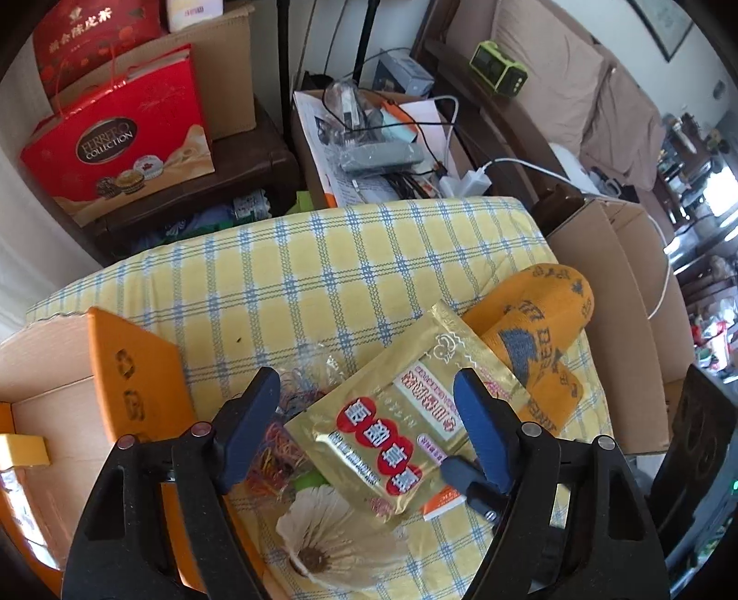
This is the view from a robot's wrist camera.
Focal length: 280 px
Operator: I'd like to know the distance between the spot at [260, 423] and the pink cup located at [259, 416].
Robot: I don't see any pink cup in this image.
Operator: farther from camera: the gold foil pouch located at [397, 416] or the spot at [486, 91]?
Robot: Between the spot at [486, 91] and the gold foil pouch located at [397, 416], the one that lies farther from the camera is the spot at [486, 91].
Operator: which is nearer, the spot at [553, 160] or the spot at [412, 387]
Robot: When the spot at [553, 160] and the spot at [412, 387] are compared by distance to the camera, the closer is the spot at [412, 387].
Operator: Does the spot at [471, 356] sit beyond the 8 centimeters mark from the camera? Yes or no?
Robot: yes
